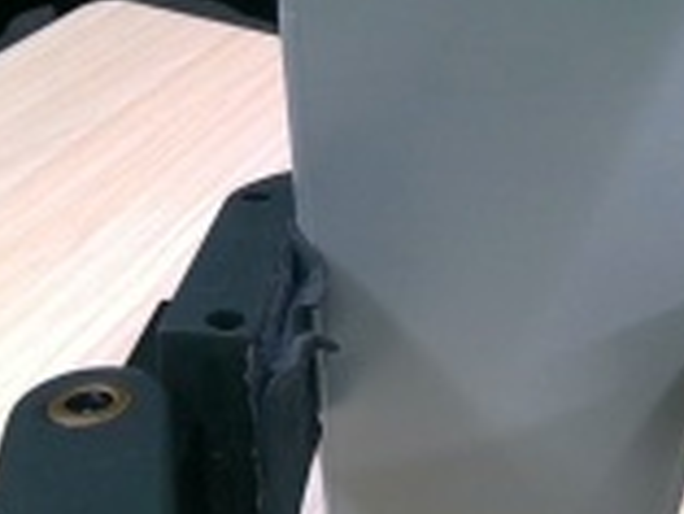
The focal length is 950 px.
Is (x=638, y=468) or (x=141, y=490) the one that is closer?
(x=141, y=490)

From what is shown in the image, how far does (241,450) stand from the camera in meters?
0.08

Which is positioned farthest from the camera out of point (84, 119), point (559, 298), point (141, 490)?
point (84, 119)

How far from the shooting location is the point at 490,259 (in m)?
0.09

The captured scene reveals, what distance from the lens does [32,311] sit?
441mm

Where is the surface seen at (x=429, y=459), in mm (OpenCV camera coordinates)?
(9, 21, 102)

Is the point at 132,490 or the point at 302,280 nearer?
the point at 132,490

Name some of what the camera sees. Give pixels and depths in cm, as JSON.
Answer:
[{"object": "post", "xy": [520, 224], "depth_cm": 8.3}]

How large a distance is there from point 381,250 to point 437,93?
0.66 inches

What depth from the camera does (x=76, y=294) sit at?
44.9 cm

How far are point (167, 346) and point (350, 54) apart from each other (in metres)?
0.03

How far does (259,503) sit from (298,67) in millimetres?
36

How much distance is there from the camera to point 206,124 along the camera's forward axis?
0.55 m

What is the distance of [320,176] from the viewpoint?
8.5 centimetres

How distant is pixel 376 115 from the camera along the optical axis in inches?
3.15

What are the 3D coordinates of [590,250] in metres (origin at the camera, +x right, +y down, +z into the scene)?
(0.022, -0.001, 0.084)

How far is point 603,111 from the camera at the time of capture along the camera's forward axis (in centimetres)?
7.6
